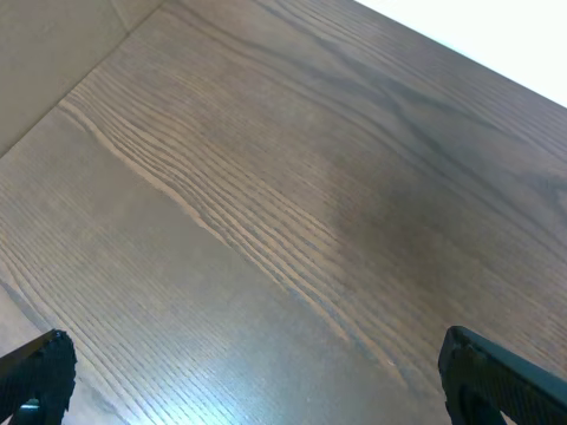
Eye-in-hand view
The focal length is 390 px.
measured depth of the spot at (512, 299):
39 cm
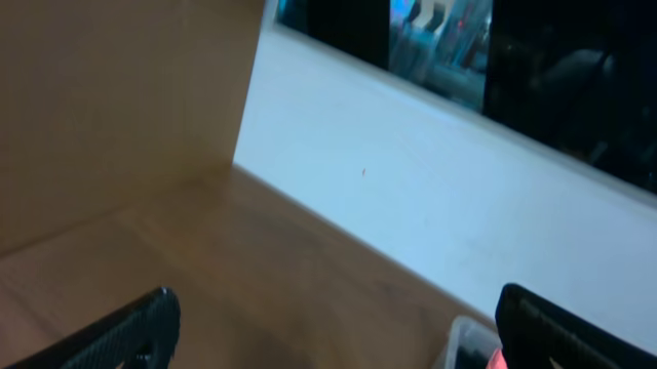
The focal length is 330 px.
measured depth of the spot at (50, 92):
45 cm
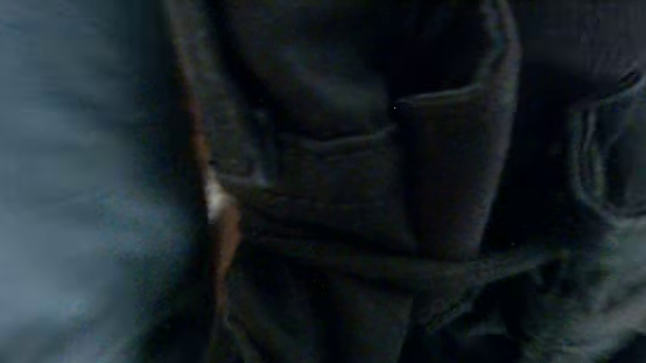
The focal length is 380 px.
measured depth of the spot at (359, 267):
9 cm
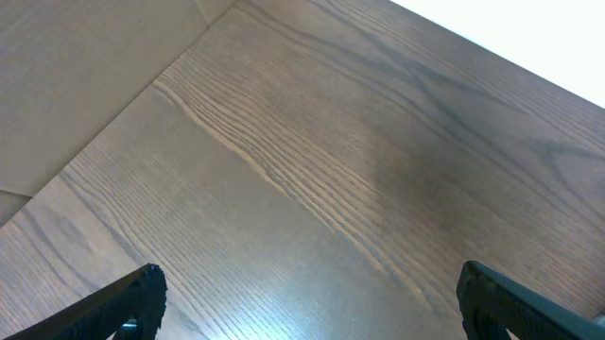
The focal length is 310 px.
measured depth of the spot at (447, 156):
41 cm
